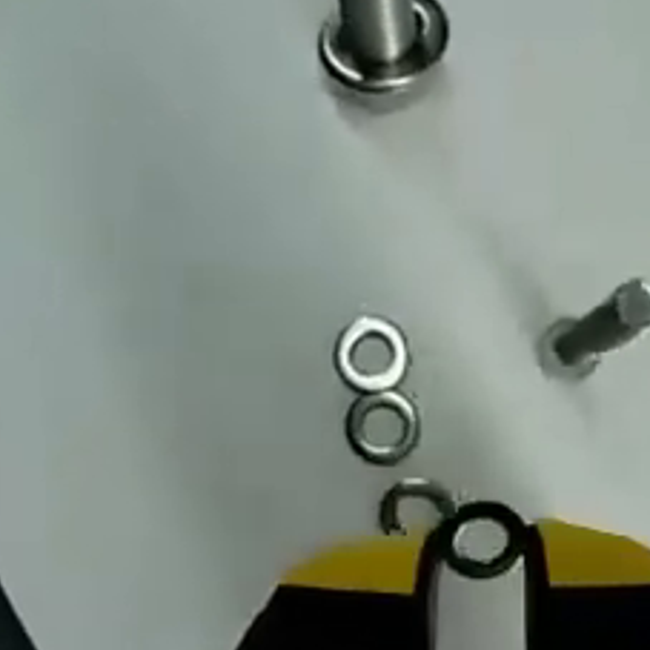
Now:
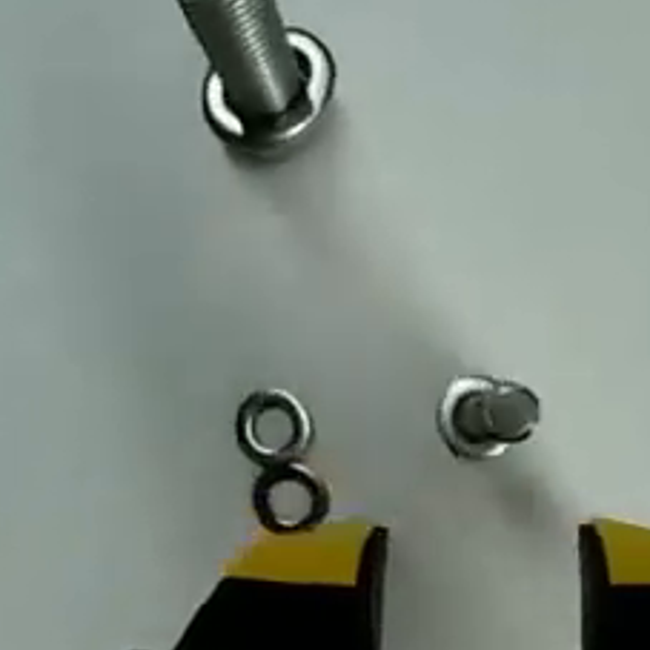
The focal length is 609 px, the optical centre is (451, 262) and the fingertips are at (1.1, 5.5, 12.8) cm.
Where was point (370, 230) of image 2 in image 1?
[472, 179]
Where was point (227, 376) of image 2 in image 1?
[326, 306]
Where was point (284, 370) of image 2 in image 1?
[383, 303]
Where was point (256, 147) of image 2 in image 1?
[367, 93]
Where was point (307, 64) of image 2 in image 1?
[421, 22]
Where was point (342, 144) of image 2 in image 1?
[448, 100]
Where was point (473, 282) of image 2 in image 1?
[565, 229]
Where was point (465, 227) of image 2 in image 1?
[558, 180]
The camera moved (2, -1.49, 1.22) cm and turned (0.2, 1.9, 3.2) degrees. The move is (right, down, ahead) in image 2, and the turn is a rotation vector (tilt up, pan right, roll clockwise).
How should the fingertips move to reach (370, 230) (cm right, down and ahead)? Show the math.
Same point in image 1: (472, 179)
Lens distortion: small
Corrected for the turn = (472, 179) rotated by (-0.2, -1.9, -3.2) degrees = (447, 181)
Shift in x = 447 - 370 = 77 px
Pixels from centre = 447 - 451 = -4 px
Depth = (focal length * move right - pixels from centre * move ahead) / shift = (609 * 2 - (-4) * 1.22) / 77 = (1218 - (-4.88)) / 77 = 1222.88 / 77 = 15.9 cm
Right of the camera = (x - centre x) * depth / focal length = (370 - 451) * 15.9 / 609 = -2.1 cm
Down from the camera = (y - centre y) * depth / focal length = (230 - 262) * 15.9 / 609 = -0.8 cm
Offset = (right, down, depth) - fingertips = (-2.1, -0.8, 15.9) - (1.1, 5.5, 12.8) = (-3.2, -6.3, 3.1) cm
If I closed now, would that point be between the fingertips? no
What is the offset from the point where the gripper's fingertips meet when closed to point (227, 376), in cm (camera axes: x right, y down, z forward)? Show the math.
Same point in image 1: (326, 306)
Lens distortion: too large to triangulate
Depth ~ 14.7 cm
Right of the camera ~ -5.8 cm
Down from the camera ~ 2.9 cm
Offset = (right, down, depth) - fingertips = (-5.8, 2.9, 14.7) - (1.1, 5.5, 12.8) = (-6.9, -2.6, 1.9) cm
If I closed now, would that point be between the fingertips? no
